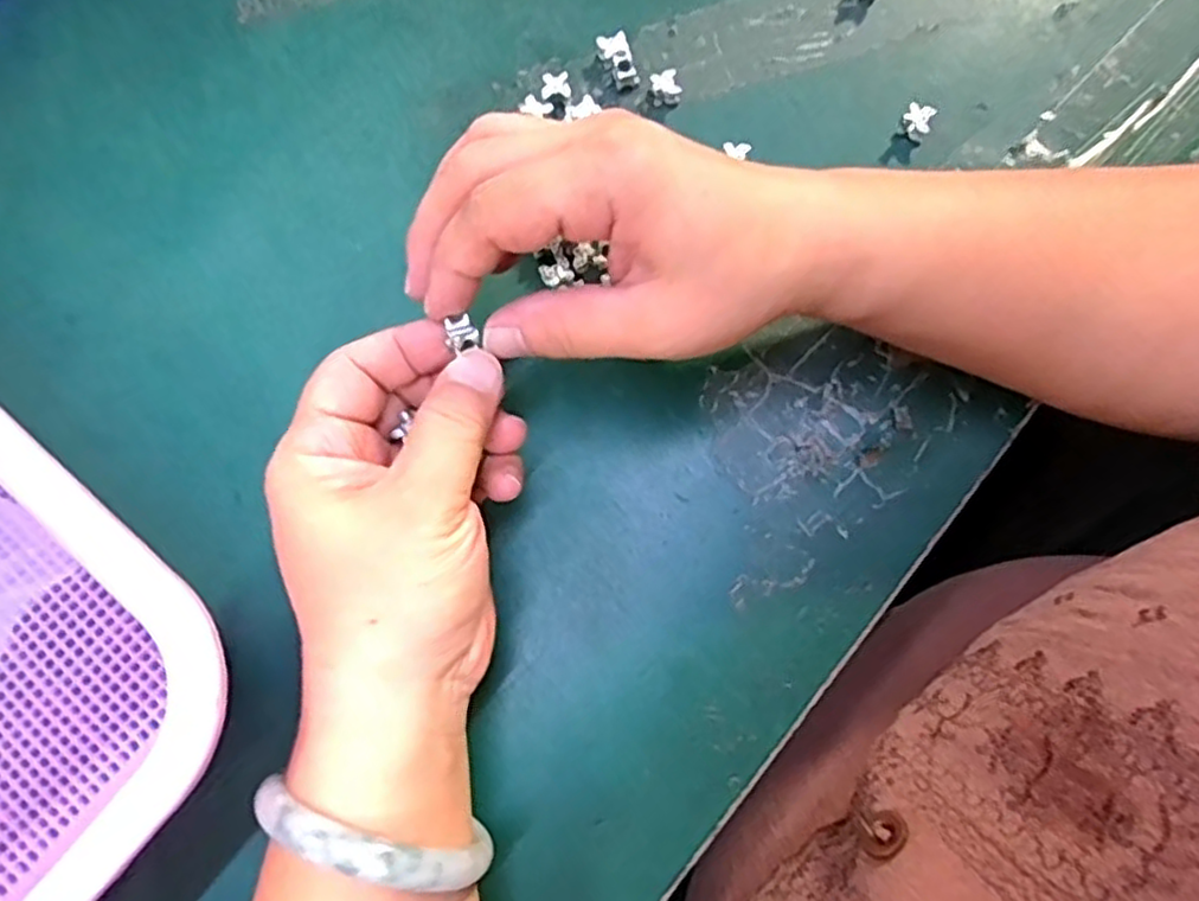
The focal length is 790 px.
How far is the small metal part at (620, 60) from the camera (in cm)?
32.0
